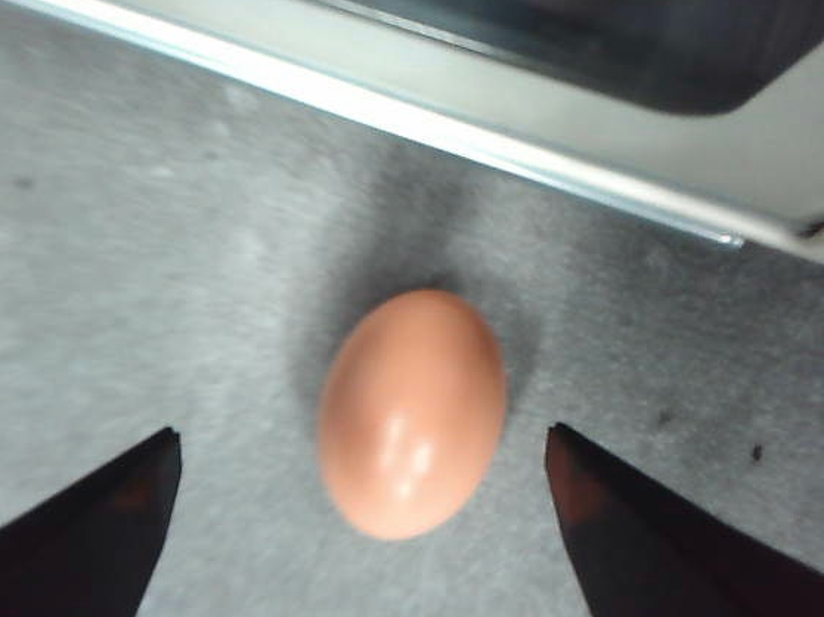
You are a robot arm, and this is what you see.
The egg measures 1.7 inches across.
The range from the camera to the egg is 5.8 inches.
